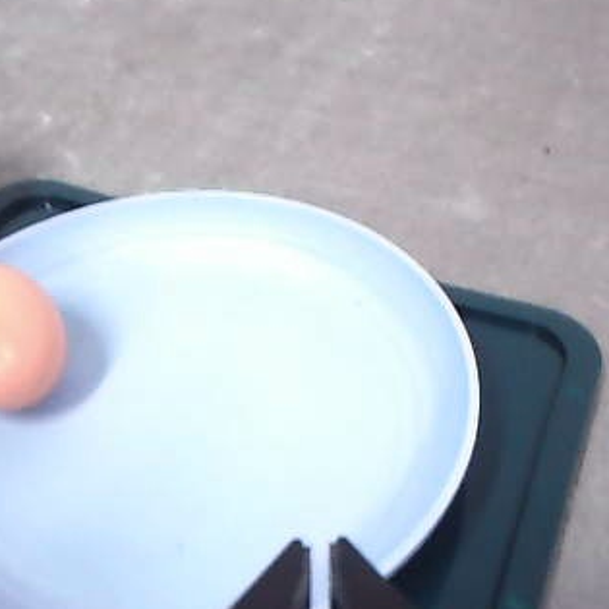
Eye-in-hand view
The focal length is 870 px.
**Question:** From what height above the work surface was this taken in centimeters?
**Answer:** It's 24.5 cm up.

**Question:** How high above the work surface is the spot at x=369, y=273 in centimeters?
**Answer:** It's 2.2 cm up.

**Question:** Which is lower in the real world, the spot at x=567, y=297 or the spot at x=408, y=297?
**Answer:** It's the spot at x=567, y=297.

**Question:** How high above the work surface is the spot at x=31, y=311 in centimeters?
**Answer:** Its height is 4.3 cm.

